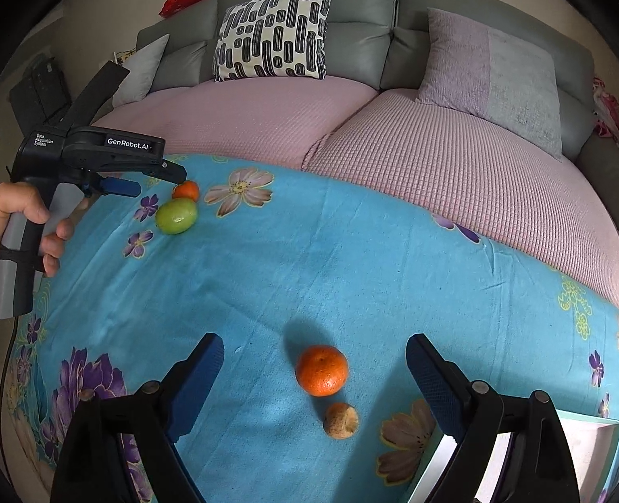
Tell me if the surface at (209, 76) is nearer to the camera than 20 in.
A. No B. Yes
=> A
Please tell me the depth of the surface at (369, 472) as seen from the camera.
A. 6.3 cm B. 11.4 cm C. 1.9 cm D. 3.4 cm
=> B
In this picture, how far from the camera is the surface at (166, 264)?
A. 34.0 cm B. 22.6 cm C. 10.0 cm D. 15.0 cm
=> B
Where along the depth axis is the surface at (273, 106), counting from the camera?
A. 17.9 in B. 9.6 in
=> A
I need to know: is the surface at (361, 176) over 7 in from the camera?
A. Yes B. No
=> A
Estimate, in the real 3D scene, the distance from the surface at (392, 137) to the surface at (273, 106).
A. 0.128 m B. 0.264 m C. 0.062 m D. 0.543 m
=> B
